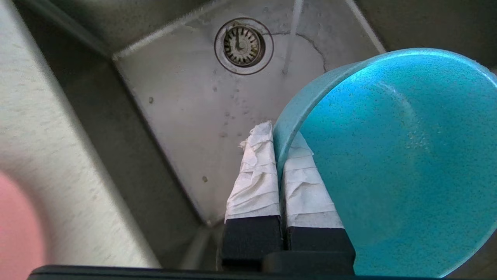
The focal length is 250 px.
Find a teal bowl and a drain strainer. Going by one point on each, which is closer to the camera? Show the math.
Teal bowl: at (387, 136), depth ≈ 17.5 cm
Drain strainer: at (244, 53), depth ≈ 48.9 cm
Depths: 17.5 < 48.9
Closer to the camera: teal bowl
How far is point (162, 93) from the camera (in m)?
0.476
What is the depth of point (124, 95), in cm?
44.5
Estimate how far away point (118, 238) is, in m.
0.251
